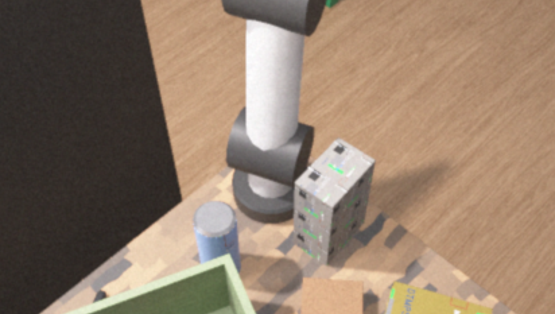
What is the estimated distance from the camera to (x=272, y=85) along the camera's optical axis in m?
0.841

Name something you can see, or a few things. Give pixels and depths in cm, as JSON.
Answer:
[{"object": "can", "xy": [217, 232], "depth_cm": 85.7}, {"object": "box", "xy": [333, 307], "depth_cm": 90.4}]

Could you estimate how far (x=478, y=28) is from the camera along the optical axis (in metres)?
2.370

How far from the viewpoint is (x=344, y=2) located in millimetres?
2449

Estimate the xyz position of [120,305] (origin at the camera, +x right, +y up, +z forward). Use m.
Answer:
(-0.182, -0.172, 0.824)

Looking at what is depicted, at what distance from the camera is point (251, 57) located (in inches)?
32.63

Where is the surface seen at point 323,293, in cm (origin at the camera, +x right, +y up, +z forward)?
(6.1, -17.7, 91.6)

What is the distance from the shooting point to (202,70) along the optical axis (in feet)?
7.411

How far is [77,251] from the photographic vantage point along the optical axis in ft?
4.992

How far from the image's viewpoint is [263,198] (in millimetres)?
1004

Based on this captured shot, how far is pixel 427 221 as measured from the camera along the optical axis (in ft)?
6.306
